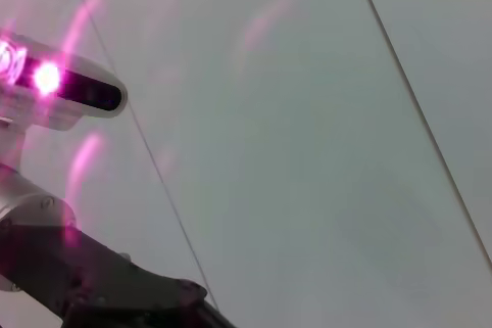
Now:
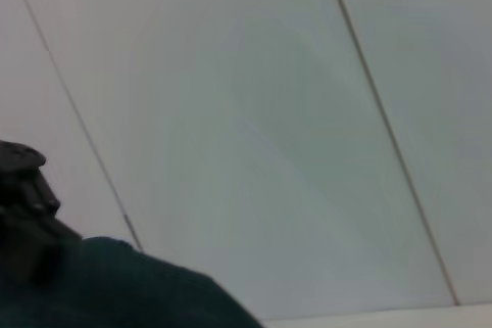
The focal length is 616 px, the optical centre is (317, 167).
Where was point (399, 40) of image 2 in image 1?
[486, 166]
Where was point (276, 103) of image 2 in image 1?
[370, 224]
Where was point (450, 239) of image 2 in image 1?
out of view
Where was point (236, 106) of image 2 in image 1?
[332, 226]
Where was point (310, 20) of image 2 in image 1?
[401, 150]
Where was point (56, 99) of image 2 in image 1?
[167, 221]
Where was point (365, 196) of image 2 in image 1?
[461, 312]
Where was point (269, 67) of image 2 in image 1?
[363, 191]
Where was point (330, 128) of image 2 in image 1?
[423, 246]
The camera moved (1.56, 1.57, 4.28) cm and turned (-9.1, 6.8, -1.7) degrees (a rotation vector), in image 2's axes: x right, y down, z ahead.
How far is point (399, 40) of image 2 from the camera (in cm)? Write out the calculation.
In image 1: (486, 166)
Lens distortion: small
With the camera's turn undone = (486, 166) rotated by (9.1, -6.8, 1.7) degrees = (412, 72)
Parallax in y = 72 − 40 = 32 px
Pixels from centre = 72 − 167 = -95 px
Depth = (focal length × move down − pixels from centre × move ahead) / parallax = (616 × 1.57 − (-95) × 4.28) / 32 = (967.12 − (-406.6)) / 32 = 1373.72 / 32 = 42.9 cm
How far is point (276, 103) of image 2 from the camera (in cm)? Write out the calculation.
In image 1: (370, 224)
Lens distortion: small
With the camera's turn undone = (370, 224) rotated by (9.1, -6.8, 1.7) degrees = (296, 126)
Parallax in y = 126 − 103 = 23 px
Pixels from centre = 126 − 167 = -41 px
Depth = (focal length × move down − pixels from centre × move ahead) / parallax = (616 × 1.57 − (-41) × 4.28) / 23 = (967.12 − (-175.48)) / 23 = 1142.6 / 23 = 49.7 cm
